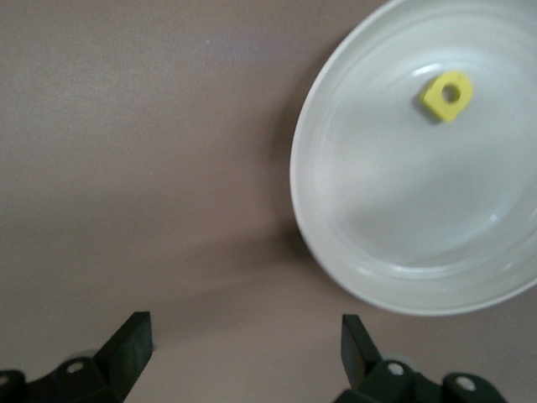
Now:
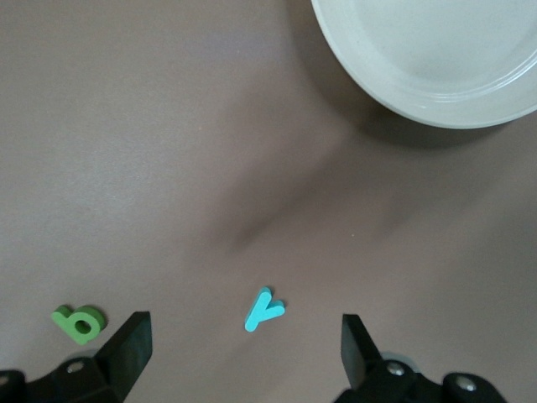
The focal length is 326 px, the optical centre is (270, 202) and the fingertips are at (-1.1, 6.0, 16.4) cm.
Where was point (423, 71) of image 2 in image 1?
[361, 224]
